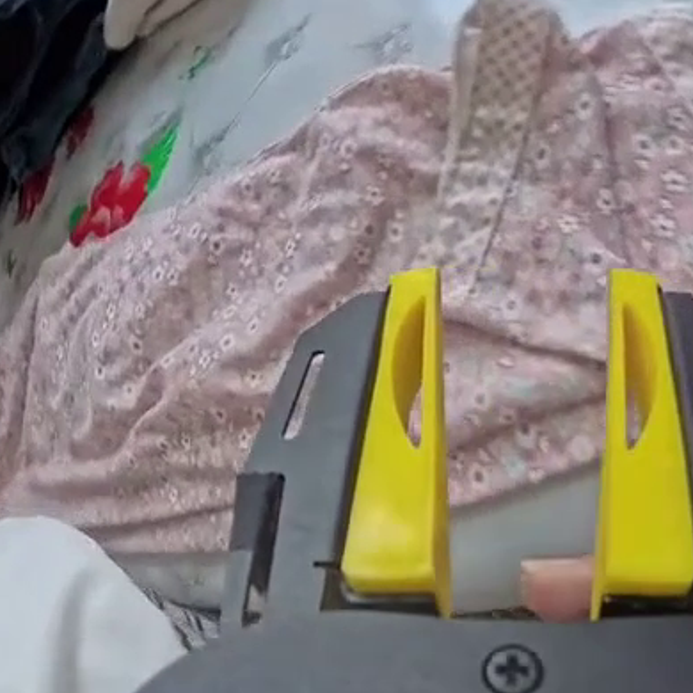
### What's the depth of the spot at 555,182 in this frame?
0.247 meters

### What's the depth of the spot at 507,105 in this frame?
0.257 meters

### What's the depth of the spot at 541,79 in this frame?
0.246 meters

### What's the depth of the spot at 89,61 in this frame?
0.644 meters

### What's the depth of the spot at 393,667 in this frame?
0.051 meters

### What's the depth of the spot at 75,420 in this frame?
0.548 meters

